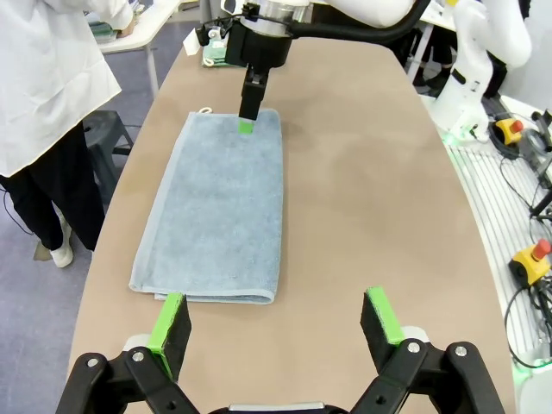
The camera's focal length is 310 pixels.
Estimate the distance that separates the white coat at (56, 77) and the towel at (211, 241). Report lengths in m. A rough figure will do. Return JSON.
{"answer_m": 0.52}
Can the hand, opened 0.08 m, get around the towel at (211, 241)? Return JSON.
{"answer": false}
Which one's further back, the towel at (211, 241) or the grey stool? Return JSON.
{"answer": "grey stool"}
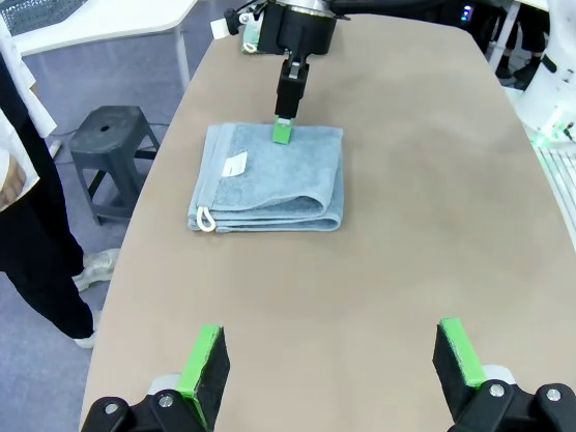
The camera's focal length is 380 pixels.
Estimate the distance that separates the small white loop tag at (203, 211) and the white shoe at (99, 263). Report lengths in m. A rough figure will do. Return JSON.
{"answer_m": 1.11}
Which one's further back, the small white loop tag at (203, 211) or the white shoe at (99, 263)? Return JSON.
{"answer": "white shoe"}
